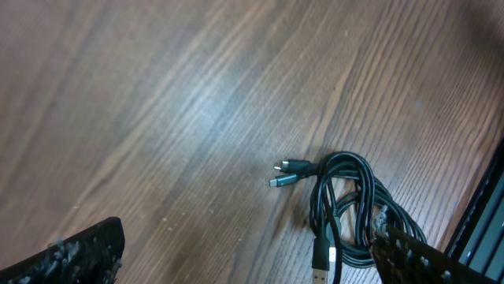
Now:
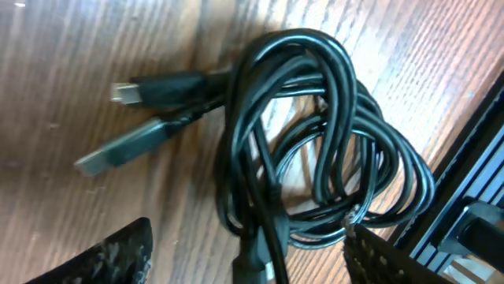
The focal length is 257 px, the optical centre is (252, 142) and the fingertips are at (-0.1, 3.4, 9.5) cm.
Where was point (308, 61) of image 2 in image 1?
[351, 164]
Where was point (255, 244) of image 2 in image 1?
[325, 229]
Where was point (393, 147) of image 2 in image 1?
[400, 216]
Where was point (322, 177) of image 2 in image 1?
[360, 228]
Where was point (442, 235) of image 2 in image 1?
out of view
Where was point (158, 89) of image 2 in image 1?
[294, 165]
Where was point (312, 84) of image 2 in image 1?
[353, 174]
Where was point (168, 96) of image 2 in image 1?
[297, 168]
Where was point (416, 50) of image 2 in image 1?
[410, 171]
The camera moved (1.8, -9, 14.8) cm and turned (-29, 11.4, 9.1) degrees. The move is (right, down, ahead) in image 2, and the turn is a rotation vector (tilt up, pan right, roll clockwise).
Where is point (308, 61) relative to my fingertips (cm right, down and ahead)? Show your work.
Same point in image 1: (351, 164)
Lens distortion: small
With the camera's turn undone = (351, 164) rotated by (29, -11.4, -9.1) degrees = (293, 16)
Disparity in y = 16 − 61 = -45 px
Pixels from centre = 16 − 142 = -126 px
Depth = (focal length × move down − pixels from centre × move ahead) / disparity = (257 × (-9) − (-126) × 14.8) / (-45) = (-2313 − (-1864.8)) / (-45) = -448.2 / (-45) = 10.0 cm
Right of the camera = (x − centre x) × depth / focal length = (308 − 252) × 10.0 / 257 = 2.2 cm
Down from the camera = (y − centre y) × depth / focal length = (61 − 142) × 10.0 / 257 = -3.2 cm
Offset = (right, down, depth) − fingertips = (2.2, -3.2, 10.0) − (-0.1, 3.4, 9.5) = (2.3, -6.6, 0.5) cm
Would closing now pinch that exact spot? no
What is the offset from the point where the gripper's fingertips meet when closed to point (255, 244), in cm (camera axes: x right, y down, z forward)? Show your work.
Same point in image 1: (325, 229)
Lens distortion: small
With the camera's turn undone = (325, 229) rotated by (29, -11.4, -9.1) degrees = (272, 87)
Disparity in y = 87 − 244 = -157 px
Pixels from centre = 87 − 142 = -55 px
Depth = (focal length × move down − pixels from centre × move ahead) / disparity = (257 × (-9) − (-55) × 14.8) / (-157) = (-2313 − (-814)) / (-157) = -1499 / (-157) = 9.5 cm
Right of the camera = (x − centre x) × depth / focal length = (255 − 252) × 9.5 / 257 = 0.1 cm
Down from the camera = (y − centre y) × depth / focal length = (244 − 142) × 9.5 / 257 = 3.8 cm
Offset = (right, down, depth) − fingertips = (0.1, 3.8, 9.5) − (-0.1, 3.4, 9.5) = (0.2, 0.4, 0.0) cm
Would closing now pinch that exact spot? yes
